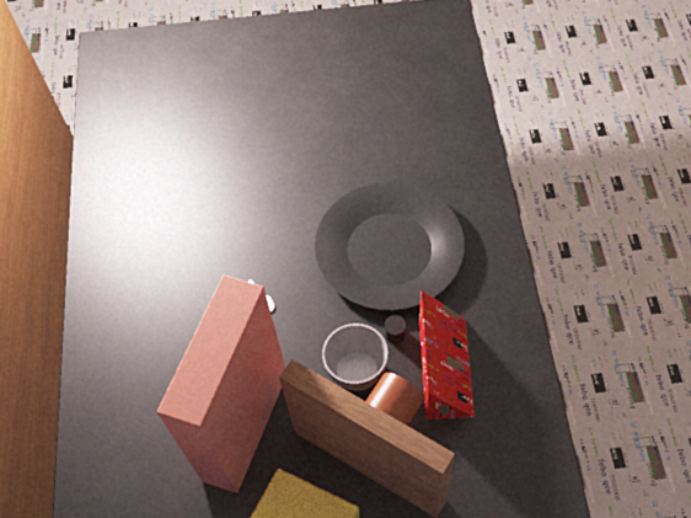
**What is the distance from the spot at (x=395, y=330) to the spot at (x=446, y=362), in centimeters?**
about 8 cm

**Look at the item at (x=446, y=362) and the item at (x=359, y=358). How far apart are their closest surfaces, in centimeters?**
about 4 cm

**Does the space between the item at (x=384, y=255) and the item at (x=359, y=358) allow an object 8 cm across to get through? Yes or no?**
no

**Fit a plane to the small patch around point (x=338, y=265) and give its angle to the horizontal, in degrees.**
about 21°

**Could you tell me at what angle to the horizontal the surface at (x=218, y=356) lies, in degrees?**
about 0°

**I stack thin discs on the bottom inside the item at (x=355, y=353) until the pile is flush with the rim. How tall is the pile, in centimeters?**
about 5 cm

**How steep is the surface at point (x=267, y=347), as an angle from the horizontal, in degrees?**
about 90°

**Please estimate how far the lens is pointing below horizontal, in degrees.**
about 59°

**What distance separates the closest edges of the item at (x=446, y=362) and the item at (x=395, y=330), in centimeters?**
about 2 cm

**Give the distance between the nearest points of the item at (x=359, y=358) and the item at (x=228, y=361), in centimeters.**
about 5 cm

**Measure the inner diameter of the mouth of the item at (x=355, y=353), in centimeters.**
about 7 cm

